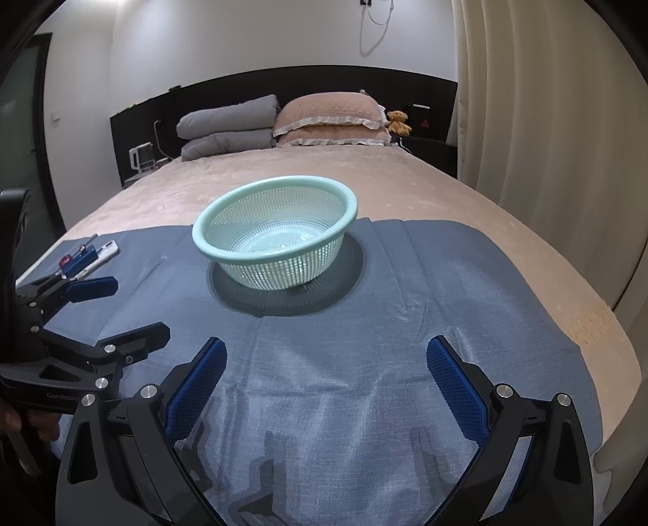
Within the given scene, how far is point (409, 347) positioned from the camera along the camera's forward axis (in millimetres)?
209

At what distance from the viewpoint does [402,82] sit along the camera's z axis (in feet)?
4.480

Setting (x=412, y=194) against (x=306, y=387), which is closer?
(x=306, y=387)

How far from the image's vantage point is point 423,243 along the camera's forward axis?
13.83 inches

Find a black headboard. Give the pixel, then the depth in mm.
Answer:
(284,85), 1383 mm

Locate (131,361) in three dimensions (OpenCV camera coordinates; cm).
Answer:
(-10.8, 5.2, 10.2)

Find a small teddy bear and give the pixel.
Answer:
(399,121)

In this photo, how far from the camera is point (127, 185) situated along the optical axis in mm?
1373

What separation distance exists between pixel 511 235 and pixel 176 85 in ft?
7.444

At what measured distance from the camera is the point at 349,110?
3.926ft

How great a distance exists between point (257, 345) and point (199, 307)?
95 millimetres

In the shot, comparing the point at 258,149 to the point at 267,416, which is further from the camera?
the point at 258,149

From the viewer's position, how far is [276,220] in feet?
1.290

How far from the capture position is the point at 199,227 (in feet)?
0.903

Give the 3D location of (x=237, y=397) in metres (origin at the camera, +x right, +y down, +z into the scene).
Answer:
(-0.069, 0.103, 0.173)

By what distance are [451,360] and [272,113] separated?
1487mm

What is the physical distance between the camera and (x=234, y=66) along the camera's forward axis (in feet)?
4.233

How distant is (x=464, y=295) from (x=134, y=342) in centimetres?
31.5

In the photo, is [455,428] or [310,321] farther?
[310,321]
